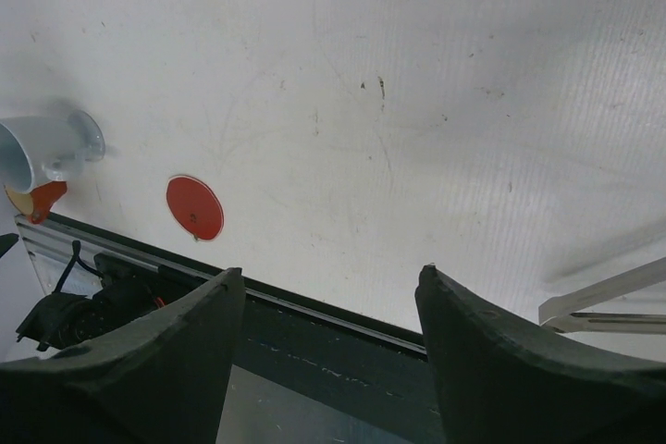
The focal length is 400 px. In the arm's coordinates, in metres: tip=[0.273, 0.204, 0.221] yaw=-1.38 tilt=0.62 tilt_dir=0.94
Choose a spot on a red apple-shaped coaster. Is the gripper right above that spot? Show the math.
Red apple-shaped coaster: at (195, 207)
Spot straight below the gripper: (446, 148)
Offset right in the picture ≈ -0.283 m
Offset up in the picture ≈ -0.101 m
Picture right, in the arm's axes = (cos(yaw), sin(yaw)) = (cos(-1.38), sin(-1.38)) = (0.190, -0.982)
Picture up, in the arm's axes = (-sin(yaw), cos(yaw)) = (0.982, 0.190)
Move = offset right × picture right + offset up × picture up = -0.283 × (0.190, -0.982) + (-0.101) × (0.982, 0.190) = (-0.153, 0.259) m
New position = tip + move = (0.273, 0.204) + (-0.153, 0.259) = (0.120, 0.463) m
Length of the move = √((-0.153)² + 0.259²) = 0.301 m
Lined up (within 0.02 m)? 0.301 ≥ 0.02, so no
